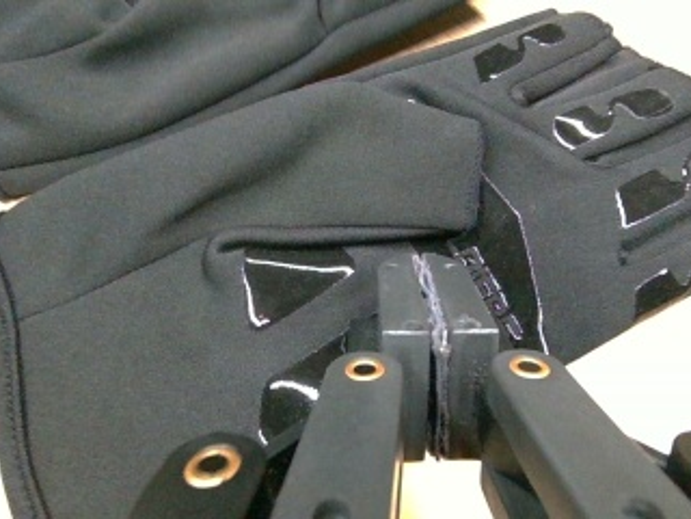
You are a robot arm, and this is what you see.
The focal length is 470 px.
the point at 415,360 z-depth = 7.4 cm
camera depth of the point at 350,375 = 6.7 cm
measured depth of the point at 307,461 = 5.3 cm
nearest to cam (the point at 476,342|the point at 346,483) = The point at 346,483
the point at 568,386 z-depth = 6.3 cm
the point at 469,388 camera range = 7.4 cm
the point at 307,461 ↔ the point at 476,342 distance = 3.4 cm
